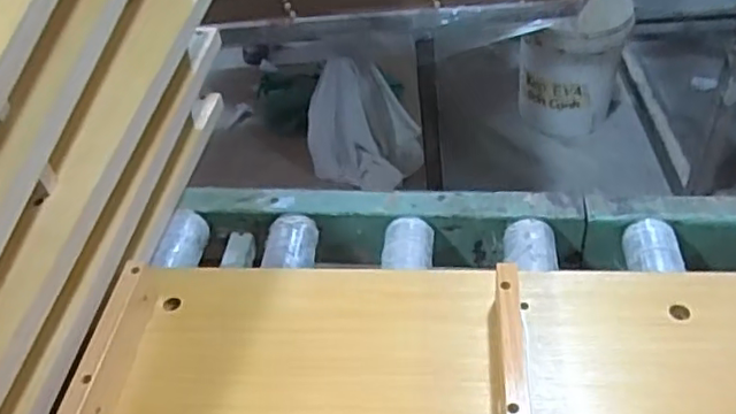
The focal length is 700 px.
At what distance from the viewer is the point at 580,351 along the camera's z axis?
2.227ft

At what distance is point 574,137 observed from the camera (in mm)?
2029

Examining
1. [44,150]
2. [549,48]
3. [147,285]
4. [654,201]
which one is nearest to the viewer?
[44,150]

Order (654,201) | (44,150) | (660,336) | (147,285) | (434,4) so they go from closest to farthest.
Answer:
(44,150)
(660,336)
(147,285)
(654,201)
(434,4)

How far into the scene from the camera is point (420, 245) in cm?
84.2

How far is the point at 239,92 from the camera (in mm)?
2006

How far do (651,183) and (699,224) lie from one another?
3.651 feet

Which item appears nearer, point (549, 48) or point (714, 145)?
point (714, 145)

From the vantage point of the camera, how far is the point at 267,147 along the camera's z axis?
6.458 feet

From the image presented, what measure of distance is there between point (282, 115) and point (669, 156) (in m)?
1.049

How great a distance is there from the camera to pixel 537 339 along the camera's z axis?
68.7 cm

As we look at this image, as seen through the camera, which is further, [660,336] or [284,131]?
[284,131]

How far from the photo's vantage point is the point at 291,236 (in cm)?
88.3

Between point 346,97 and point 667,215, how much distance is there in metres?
0.924

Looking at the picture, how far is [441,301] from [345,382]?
0.444 feet

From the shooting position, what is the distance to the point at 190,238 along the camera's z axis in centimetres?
89.6

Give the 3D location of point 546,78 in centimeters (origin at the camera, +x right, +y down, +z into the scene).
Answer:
(48.9, -35.0, 191.5)

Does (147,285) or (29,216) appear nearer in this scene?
(29,216)

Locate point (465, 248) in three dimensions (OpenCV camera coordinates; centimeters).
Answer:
(12.5, 5.4, 90.4)

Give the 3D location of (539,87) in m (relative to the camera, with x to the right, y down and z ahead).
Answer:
(0.479, -0.331, 1.950)

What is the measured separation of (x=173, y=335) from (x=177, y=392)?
6.2 centimetres

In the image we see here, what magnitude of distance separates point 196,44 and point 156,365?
0.454 meters

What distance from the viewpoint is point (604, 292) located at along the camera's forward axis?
724 millimetres
